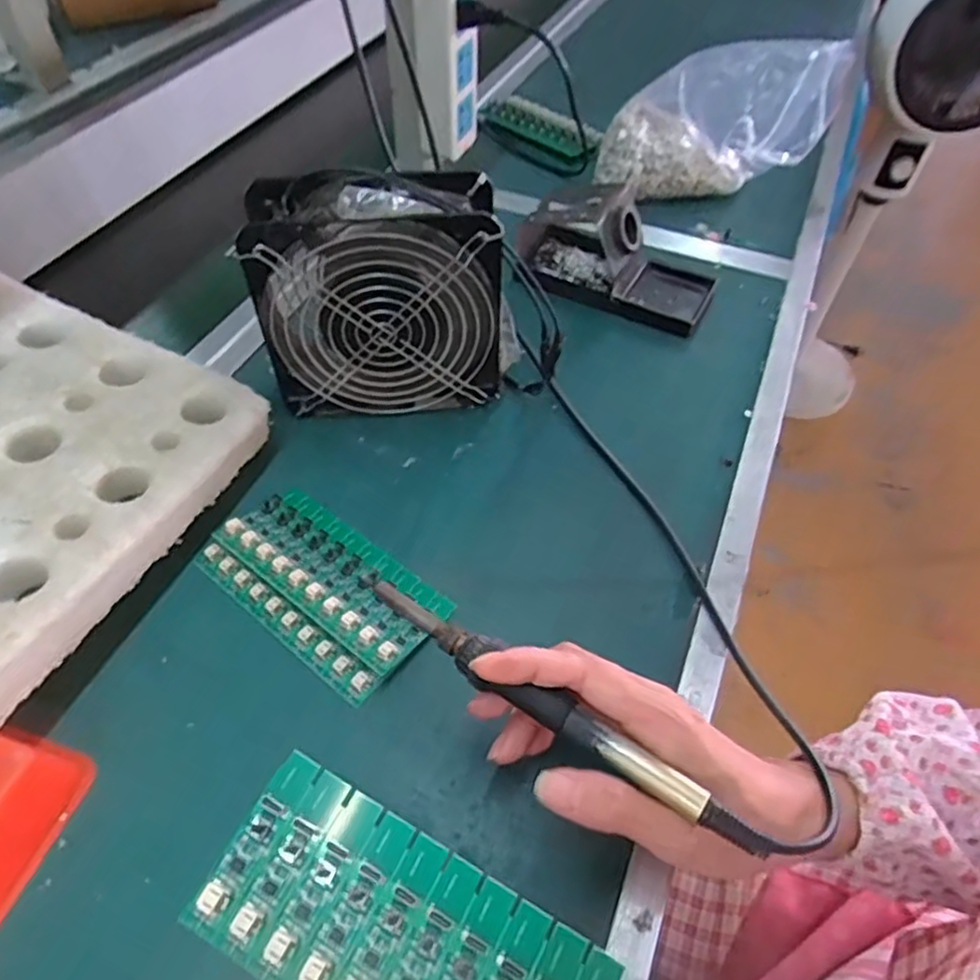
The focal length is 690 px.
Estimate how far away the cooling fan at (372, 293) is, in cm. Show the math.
Opposite edges: (233, 250), (501, 250)
Actual size ≈ 17.5 cm
Size in pixels = 501 - 233 = 268 px
Depth = focal length * actual size / size in pixels = 690 * 17.5 / 268 = 45.1 cm
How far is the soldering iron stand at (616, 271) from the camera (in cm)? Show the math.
Opposite edges: (521, 224), (714, 292)
Actual size ≈ 16.9 cm
Size in pixels = sqrt((714 - 521)^2 + (292 - 224)^2) = 205 px
Depth = focal length * actual size / size in pixels = 690 * 16.9 / 205 = 56.9 cm
